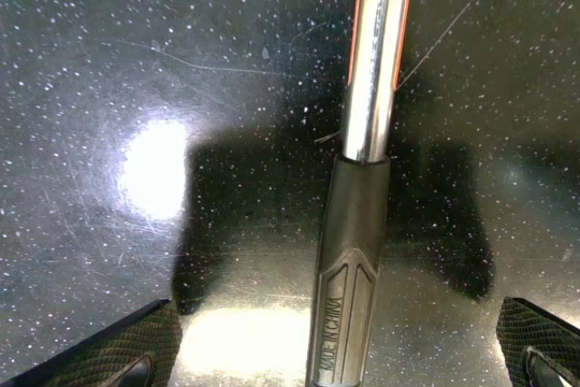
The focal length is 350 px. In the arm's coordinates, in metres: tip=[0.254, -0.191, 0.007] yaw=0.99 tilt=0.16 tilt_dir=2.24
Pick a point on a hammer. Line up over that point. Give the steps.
Hammer: at (352, 247)
Spot straight below the gripper: (340, 304)
Offset right in the image: about 0.002 m
Offset up in the image: about 0.022 m
Image right, in the arm's axes = (cos(yaw), sin(yaw)) = (cos(0.99), sin(0.99)) = (0.549, 0.836)
Image up, in the arm's axes = (-sin(yaw), cos(yaw)) = (-0.836, 0.549)
Move = offset right * image right + offset up * image up = 0.002 * (0.549, 0.836) + 0.022 * (-0.836, 0.549) = (-0.017, 0.014) m
New position = tip + move = (0.254, -0.191) + (-0.017, 0.014) = (0.237, -0.177) m
Distance to move = sqrt((-0.017)^2 + 0.014^2) = 0.022 m
Lined up before the move (within 0.02 m)? 0.022 >= 0.02, so no
